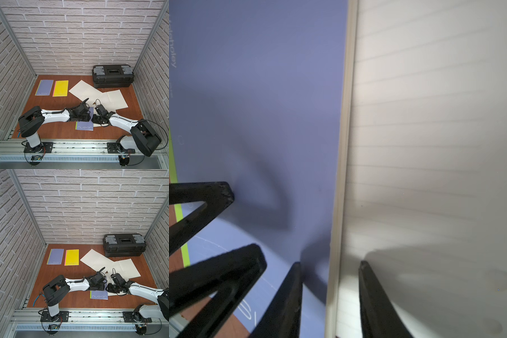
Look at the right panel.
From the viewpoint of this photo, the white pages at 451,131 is 6.7 centimetres away.
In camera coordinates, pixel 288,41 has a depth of 8.2 centimetres.
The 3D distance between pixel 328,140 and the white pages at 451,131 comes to 4.7 centimetres.
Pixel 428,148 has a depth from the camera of 7.1 centimetres.
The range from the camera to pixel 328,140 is 8.3 centimetres.
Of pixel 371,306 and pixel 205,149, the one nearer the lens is pixel 371,306.
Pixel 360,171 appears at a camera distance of 8.2 centimetres.
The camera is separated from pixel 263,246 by 11.6 centimetres.
